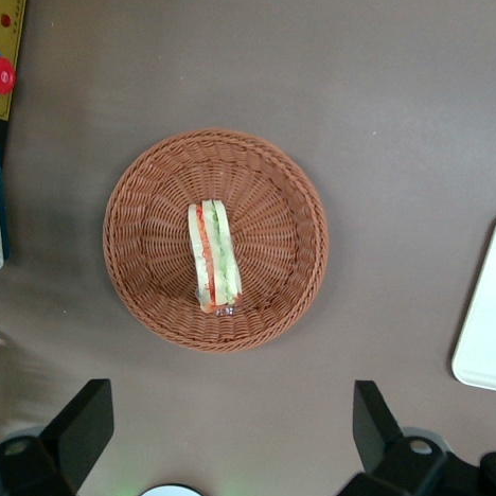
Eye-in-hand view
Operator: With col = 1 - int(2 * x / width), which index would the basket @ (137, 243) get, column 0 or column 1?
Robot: column 1
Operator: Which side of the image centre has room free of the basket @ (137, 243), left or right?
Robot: right
